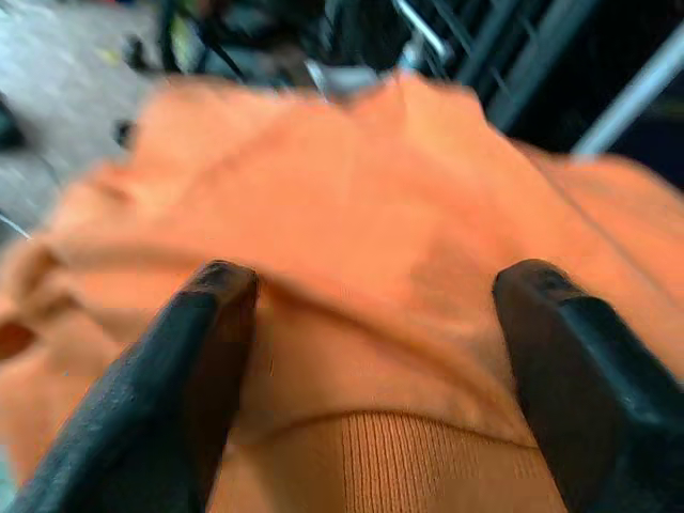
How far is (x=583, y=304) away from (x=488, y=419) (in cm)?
2.9

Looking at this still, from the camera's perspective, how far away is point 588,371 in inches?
2.55

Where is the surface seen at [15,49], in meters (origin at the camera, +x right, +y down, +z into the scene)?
(-0.885, -0.540, 1.167)

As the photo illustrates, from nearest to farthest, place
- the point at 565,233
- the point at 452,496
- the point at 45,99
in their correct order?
the point at 452,496, the point at 565,233, the point at 45,99

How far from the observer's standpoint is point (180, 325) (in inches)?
2.62

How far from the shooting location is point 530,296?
0.083 metres

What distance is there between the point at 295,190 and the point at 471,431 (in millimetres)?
82

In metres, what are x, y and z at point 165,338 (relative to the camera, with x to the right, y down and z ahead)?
(-0.027, 0.013, 0.064)

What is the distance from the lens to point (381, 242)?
4.45 inches

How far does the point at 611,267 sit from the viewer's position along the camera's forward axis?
107mm

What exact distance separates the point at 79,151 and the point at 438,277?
1.152 meters

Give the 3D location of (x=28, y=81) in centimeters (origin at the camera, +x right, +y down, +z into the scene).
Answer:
(-81.4, -43.5, 111.3)

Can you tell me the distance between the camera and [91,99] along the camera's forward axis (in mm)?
1131

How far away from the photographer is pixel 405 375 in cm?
8.7

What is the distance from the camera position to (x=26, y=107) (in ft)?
3.481

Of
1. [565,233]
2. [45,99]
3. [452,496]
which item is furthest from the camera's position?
[45,99]

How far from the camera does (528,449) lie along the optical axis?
82mm

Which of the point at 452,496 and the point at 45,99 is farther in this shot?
the point at 45,99

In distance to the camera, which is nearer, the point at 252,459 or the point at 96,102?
the point at 252,459

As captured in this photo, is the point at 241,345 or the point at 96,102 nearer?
the point at 241,345

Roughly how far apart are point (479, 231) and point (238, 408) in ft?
0.242

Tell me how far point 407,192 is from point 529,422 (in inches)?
2.71

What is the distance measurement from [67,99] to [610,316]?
1347 mm
